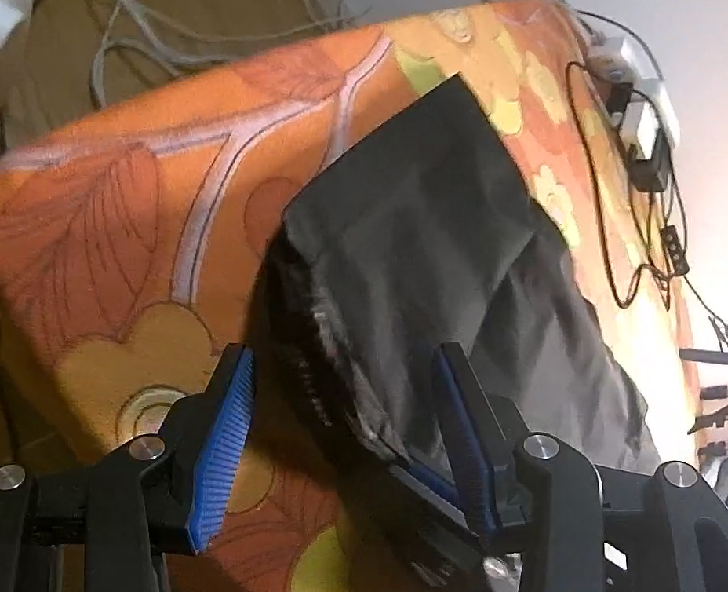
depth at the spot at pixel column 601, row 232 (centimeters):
35
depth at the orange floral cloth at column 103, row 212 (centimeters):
11
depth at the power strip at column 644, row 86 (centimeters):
42
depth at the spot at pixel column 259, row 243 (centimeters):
14
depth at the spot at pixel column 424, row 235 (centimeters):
17
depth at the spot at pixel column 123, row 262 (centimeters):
11
